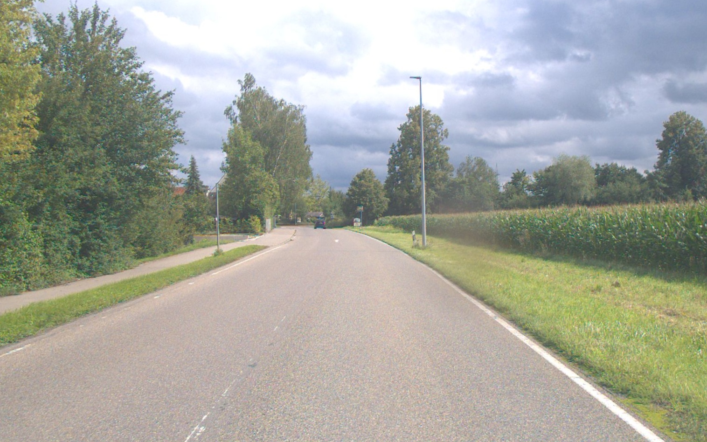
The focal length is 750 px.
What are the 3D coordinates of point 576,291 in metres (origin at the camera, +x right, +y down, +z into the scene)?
(4.47, 1.34, 14.94)

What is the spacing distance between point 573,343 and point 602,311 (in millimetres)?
3088

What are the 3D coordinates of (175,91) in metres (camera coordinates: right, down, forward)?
(-7.00, -4.88, 29.99)

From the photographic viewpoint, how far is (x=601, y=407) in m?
6.03

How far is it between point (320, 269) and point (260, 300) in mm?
8612

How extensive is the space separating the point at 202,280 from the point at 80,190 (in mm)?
10695

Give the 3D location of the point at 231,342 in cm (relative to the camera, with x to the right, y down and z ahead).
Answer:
(-149, 142, 928)

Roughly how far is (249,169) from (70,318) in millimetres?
58259

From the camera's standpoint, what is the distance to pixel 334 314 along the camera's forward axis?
11994 millimetres

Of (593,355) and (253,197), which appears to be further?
(253,197)

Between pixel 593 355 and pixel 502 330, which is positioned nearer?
pixel 593 355

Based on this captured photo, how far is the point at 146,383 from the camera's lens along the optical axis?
7.07m

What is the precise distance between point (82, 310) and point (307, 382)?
7016mm

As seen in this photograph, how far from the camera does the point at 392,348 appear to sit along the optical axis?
28.6ft

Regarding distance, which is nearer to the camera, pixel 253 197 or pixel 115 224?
pixel 115 224

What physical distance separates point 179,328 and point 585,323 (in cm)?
554

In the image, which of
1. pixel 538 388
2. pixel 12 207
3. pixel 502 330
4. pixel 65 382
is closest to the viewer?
pixel 538 388

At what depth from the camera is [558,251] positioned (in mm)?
32615

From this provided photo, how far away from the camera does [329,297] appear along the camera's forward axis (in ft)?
47.1

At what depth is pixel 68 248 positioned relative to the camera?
986 inches

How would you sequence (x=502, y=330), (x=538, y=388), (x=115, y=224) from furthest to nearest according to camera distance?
(x=115, y=224) > (x=502, y=330) > (x=538, y=388)

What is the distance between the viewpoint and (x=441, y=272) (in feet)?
70.8

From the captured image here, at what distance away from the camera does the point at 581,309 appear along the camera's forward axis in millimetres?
11530
